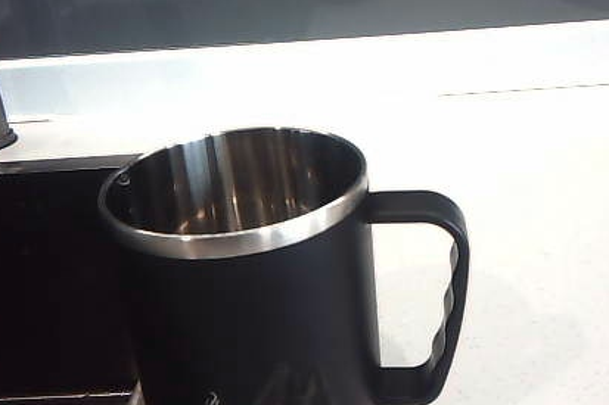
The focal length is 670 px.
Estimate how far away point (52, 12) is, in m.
0.60
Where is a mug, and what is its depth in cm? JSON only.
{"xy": [210, 255], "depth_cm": 18.1}
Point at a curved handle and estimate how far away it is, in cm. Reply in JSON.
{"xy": [416, 386], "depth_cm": 24.2}
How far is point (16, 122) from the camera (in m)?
0.62
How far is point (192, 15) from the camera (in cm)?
60.8
